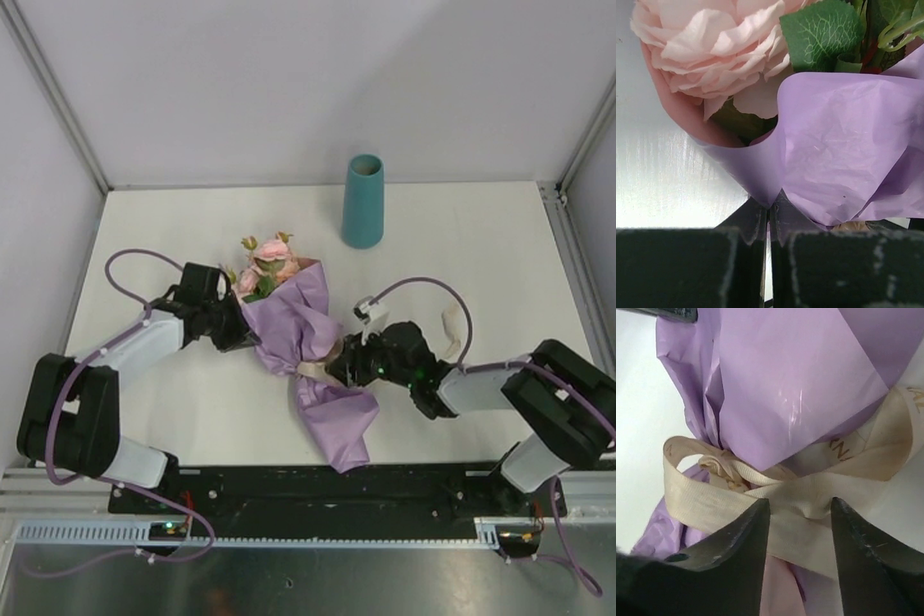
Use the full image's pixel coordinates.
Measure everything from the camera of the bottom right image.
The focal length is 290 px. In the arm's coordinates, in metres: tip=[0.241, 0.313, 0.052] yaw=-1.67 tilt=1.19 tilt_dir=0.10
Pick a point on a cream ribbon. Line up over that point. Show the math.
Cream ribbon: at (806, 496)
Spot straight below the gripper: (797, 505)
Offset right in the picture ≈ 0.006 m
Offset up in the picture ≈ 0.004 m
Picture right, in the arm's axes = (cos(yaw), sin(yaw)) = (cos(-1.67), sin(-1.67)) = (-0.099, -0.995)
Picture up, in the arm's axes = (-sin(yaw), cos(yaw)) = (0.995, -0.099)
Move = offset right × picture right + offset up × picture up = 0.006 × (-0.099, -0.995) + 0.004 × (0.995, -0.099) = (0.003, -0.006) m
Goal = tip + move = (0.241, 0.313) + (0.003, -0.006) = (0.244, 0.307) m
Length of the move = √(0.003² + (-0.006)²) = 0.007 m
Lined up before moving (within 0.02 m)? 0.007 < 0.02, so yes
